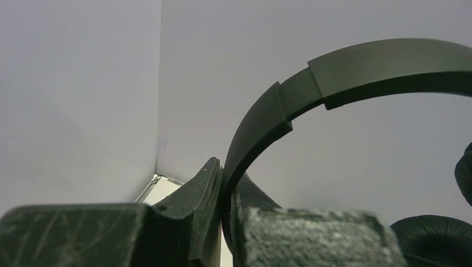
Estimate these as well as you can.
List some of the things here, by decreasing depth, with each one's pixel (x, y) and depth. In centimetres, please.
- white panel: [163, 188]; 84.1 cm
- white panel: [395, 157]; 56.6 cm
- white panel: [79, 80]; 38.7 cm

